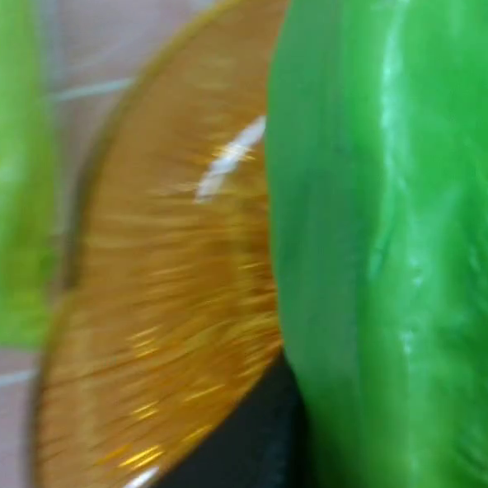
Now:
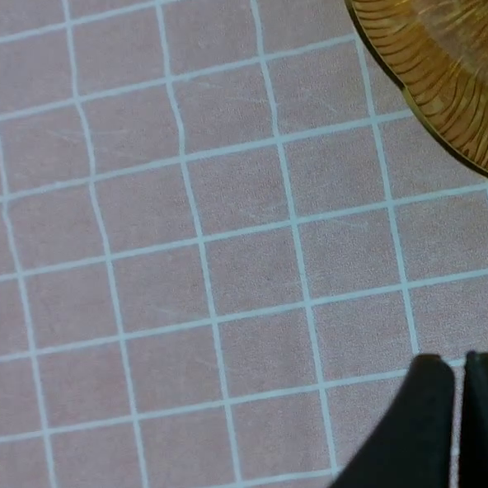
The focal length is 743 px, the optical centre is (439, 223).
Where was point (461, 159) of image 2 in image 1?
out of view
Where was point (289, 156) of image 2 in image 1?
out of view
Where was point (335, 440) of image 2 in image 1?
out of view
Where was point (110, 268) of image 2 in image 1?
out of view
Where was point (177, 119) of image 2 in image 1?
out of view
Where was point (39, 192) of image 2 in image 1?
out of view
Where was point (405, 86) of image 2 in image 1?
out of view
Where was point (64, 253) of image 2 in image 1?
out of view
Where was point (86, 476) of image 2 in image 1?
out of view
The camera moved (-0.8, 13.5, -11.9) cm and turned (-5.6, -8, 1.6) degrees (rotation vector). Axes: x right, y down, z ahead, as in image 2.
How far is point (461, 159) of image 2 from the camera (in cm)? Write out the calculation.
In image 1: out of view, so can't triangulate
Depth ≈ 30.4 cm
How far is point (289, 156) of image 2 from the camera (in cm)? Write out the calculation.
In image 1: out of view, so can't triangulate
Depth ≈ 35.5 cm
